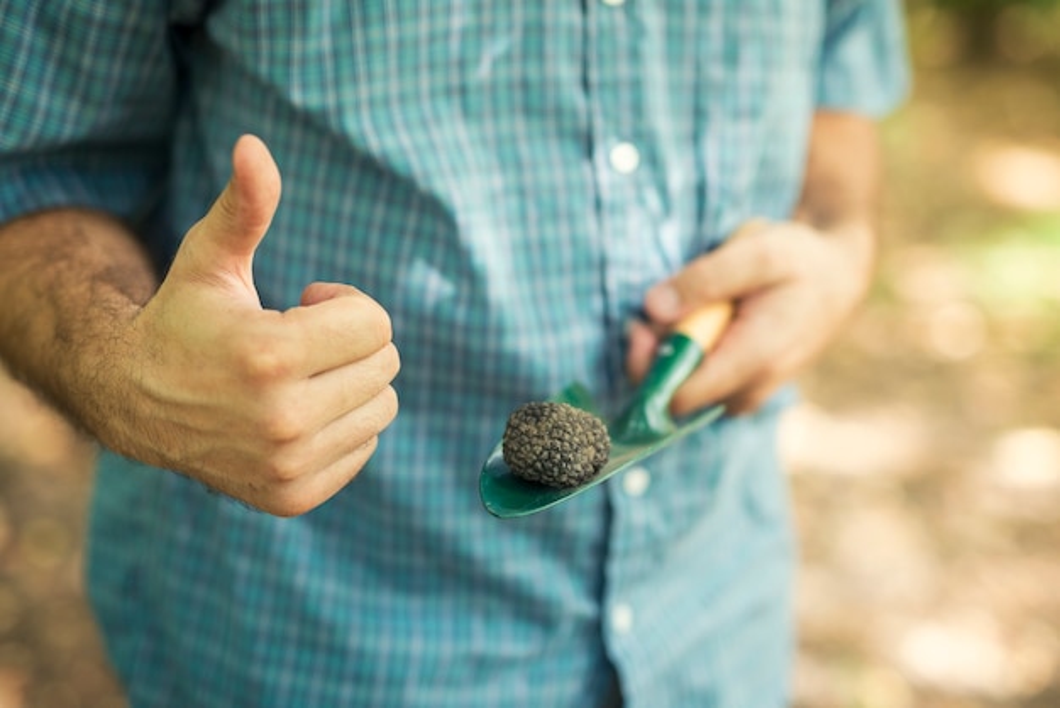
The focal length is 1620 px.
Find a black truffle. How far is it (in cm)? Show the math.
Location: (554, 444)
Opposite edges: (503, 437), (610, 451)
Apparent size = √((610 - 503)² + (451 - 437)²) = 108 px
Real size ≈ 4.0 cm
Depth = focal length × real size / apparent size = 1620 × 4.0 / 108 = 60.0 cm
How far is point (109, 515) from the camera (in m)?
0.769
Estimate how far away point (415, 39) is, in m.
0.649
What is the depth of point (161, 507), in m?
0.721
